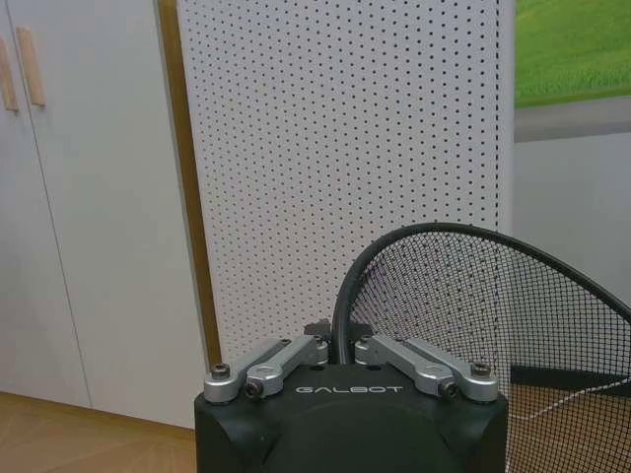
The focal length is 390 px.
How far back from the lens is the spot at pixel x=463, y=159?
0.576 metres
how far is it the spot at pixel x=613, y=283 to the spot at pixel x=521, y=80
0.574 metres
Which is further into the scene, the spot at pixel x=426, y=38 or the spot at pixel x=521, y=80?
the spot at pixel x=521, y=80
